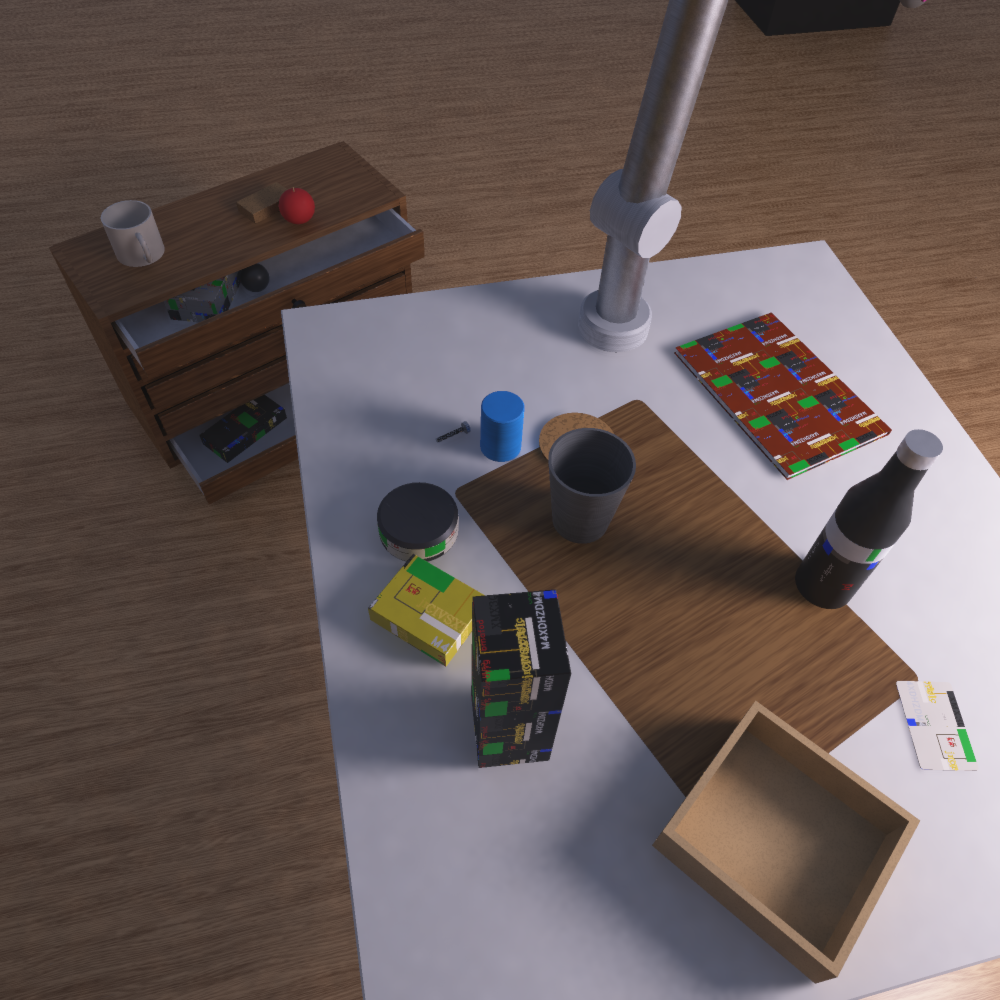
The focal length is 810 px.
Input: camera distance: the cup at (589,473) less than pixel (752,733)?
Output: no
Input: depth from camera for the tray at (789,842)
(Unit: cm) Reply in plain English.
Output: From the lens, the tray at (789,842) is about 70.0 centimeters away.
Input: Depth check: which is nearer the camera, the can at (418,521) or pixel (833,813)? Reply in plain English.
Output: The can at (418,521) and pixel (833,813) differ in depth, and the closer of them is pixel (833,813).
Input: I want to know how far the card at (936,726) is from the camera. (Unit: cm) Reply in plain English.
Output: The camera is separated from the card at (936,726) by 76.8 centimeters.
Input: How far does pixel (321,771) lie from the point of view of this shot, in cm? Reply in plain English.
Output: The camera sees pixel (321,771) at a depth of 143.9 centimeters.
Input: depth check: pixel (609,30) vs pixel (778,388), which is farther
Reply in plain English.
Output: Depth comparison of pixel (609,30) and pixel (778,388): the farther is pixel (609,30).
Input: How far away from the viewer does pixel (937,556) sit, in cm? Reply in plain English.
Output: In camera coordinates, pixel (937,556) has a depth of 88.2 centimeters.
